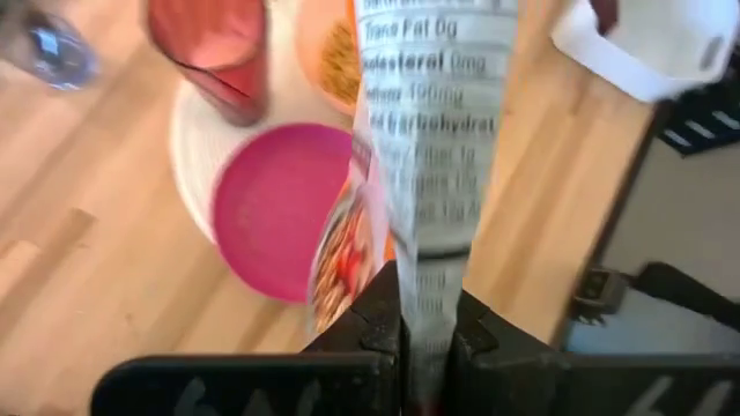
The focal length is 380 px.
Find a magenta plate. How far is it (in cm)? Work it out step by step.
Position in the image: (278, 208)
Edge pixels: (247, 282), (301, 124)
Size in pixels = √((301 - 247)² + (282 - 124)²) = 167 px
True size ≈ 18.0 cm
Depth = focal length × true size / size in pixels = 380 × 18.0 / 167 = 41.0 cm
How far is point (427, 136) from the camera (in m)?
0.060
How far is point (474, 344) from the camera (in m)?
0.061
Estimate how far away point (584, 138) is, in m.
0.503
